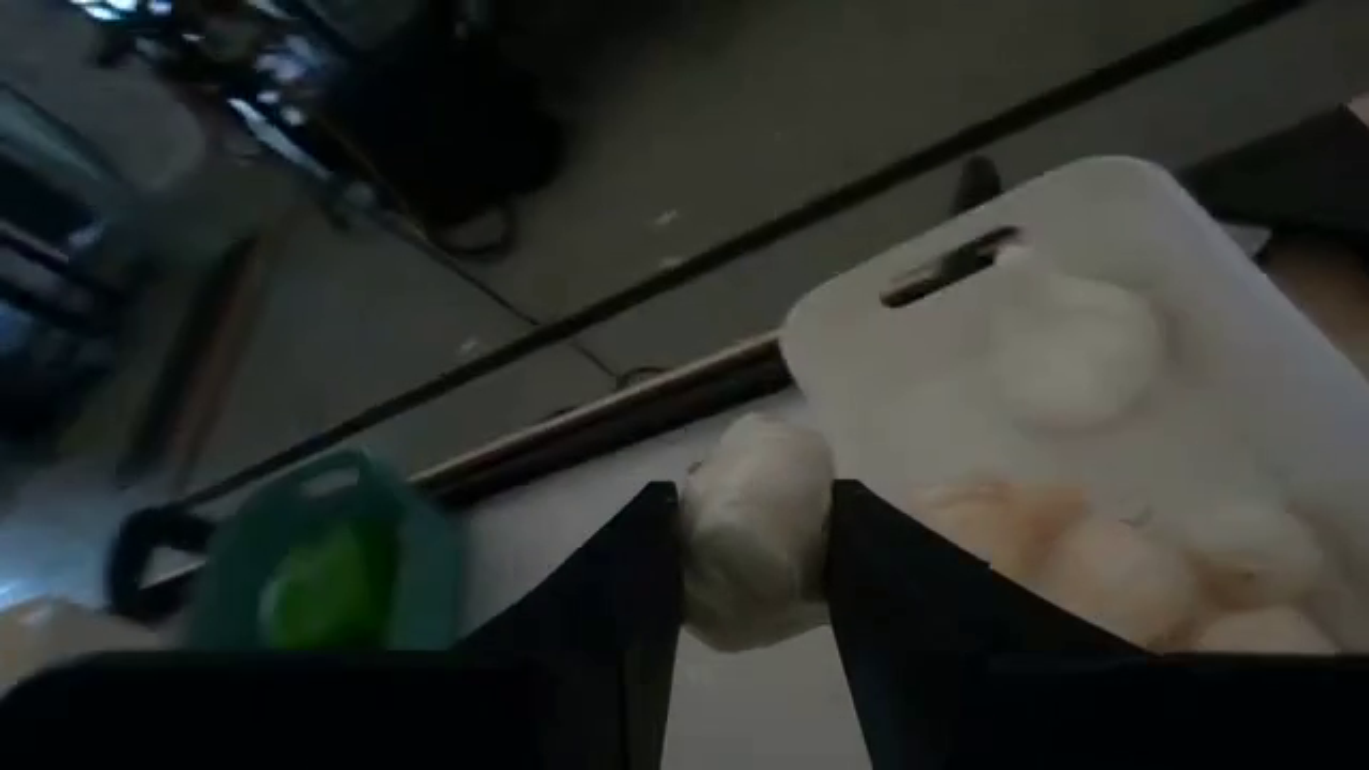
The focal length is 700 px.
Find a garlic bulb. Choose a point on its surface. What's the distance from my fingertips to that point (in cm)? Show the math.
Where the fingertips would meet: pixel (759, 508), depth ≈ 10.9 cm
Garlic bulb: pixel (758, 490), depth ≈ 9.9 cm
Forward = object depth - fingertip depth = 9.9 - 10.9 = -1.0 cm
Right of the fingertips ≈ -0.1 cm
Down from the fingertips ≈ -0.4 cm
Total distance = sqrt(forward^2 + right^2 + down^2) = sqrt((-1.0)^2 + (-0.1)^2 + (-0.4)^2) = 1.1 cm
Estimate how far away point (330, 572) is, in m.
0.359
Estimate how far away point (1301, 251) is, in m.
0.265
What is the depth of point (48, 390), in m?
3.722
